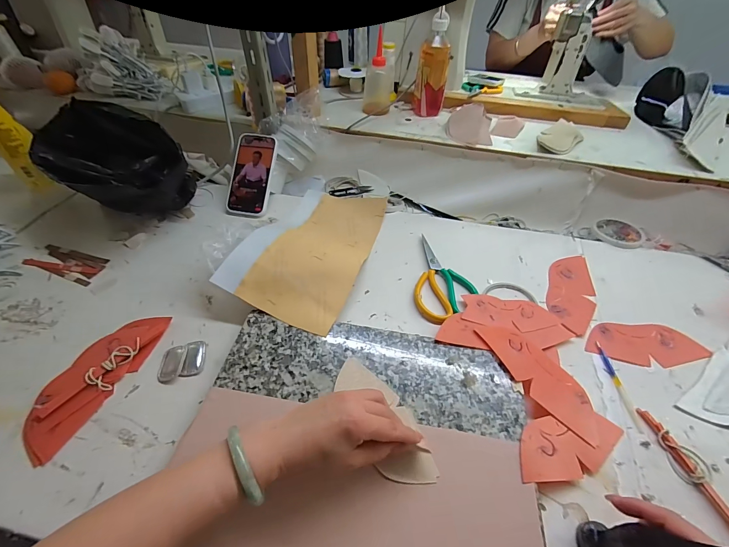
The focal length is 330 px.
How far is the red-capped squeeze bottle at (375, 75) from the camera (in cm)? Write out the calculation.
Opposite edges: (382, 25), (371, 115)
Actual size across the line of sight ~ 21.0 cm
Size in pixels = sqrt((382 - 371)**2 + (115 - 25)**2) = 91 px
Distance from the camera = focal length * actual size / size in pixels = 330 * 21.0 / 91 = 76.2 cm
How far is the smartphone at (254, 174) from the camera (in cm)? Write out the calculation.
Opposite edges: (259, 134), (244, 215)
Actual size across the line of sight ~ 16.9 cm
Size in pixels = sqrt((259 - 244)**2 + (215 - 134)**2) = 82 px
Distance from the camera = focal length * actual size / size in pixels = 330 * 16.9 / 82 = 68.0 cm
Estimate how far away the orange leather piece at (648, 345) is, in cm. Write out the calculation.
Opposite edges: (585, 346), (711, 353)
Actual size across the line of sight ~ 18.7 cm
Size in pixels = sqrt((711 - 585)**2 + (353 - 346)**2) = 126 px
Distance from the camera = focal length * actual size / size in pixels = 330 * 18.7 / 126 = 49.0 cm
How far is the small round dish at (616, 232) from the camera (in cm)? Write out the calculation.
Opposite edges: (594, 224), (644, 243)
Actual size across the line of sight ~ 10.6 cm
Size in pixels = sqrt((644 - 594)**2 + (243 - 224)**2) = 53 px
Distance from the camera = focal length * actual size / size in pixels = 330 * 10.6 / 53 = 66.0 cm
